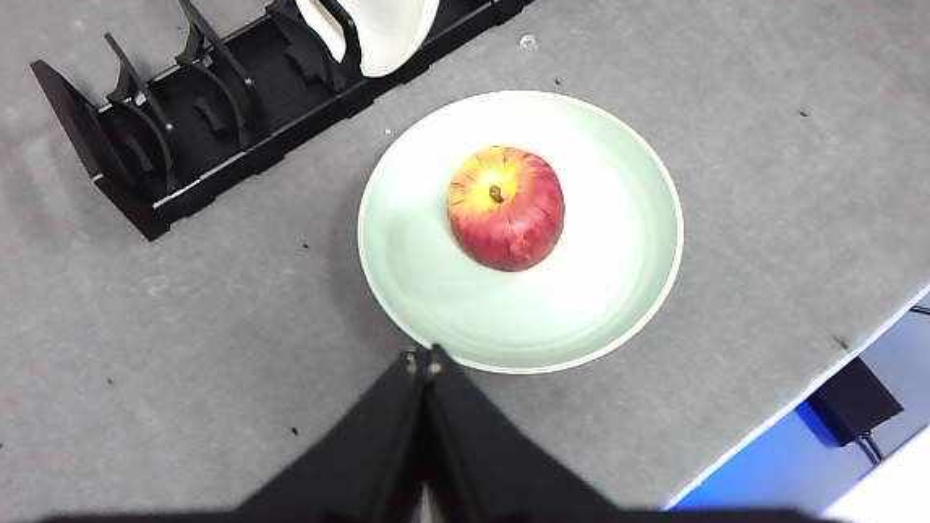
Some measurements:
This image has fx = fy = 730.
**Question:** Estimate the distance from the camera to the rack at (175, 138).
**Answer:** Close to 52.9 cm.

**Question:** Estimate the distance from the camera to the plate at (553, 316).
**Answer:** Close to 44.5 cm.

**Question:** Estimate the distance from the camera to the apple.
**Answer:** Close to 41.5 cm.

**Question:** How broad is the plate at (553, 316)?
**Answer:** Best guess: 19.9 cm.

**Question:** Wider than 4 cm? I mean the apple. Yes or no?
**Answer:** Yes

